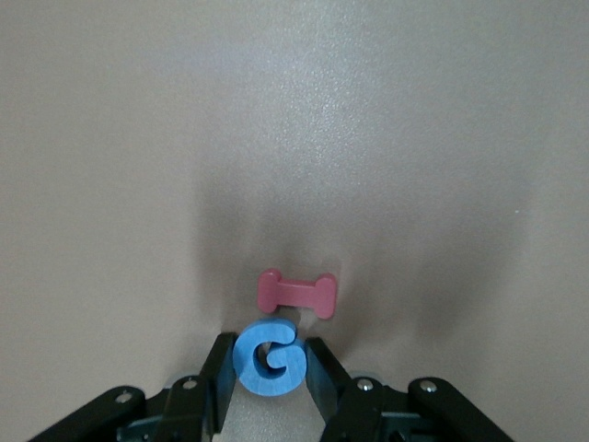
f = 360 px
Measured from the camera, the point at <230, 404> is sixteen centimetres away.
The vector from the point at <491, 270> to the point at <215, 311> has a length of eleven centimetres.
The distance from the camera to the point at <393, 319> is fifteen centimetres.
